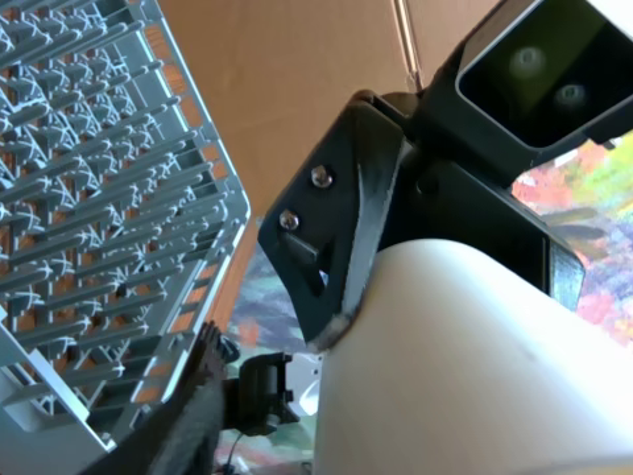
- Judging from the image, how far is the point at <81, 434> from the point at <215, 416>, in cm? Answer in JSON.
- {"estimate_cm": 27.6}
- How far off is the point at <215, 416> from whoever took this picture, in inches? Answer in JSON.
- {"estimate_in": 3.8}
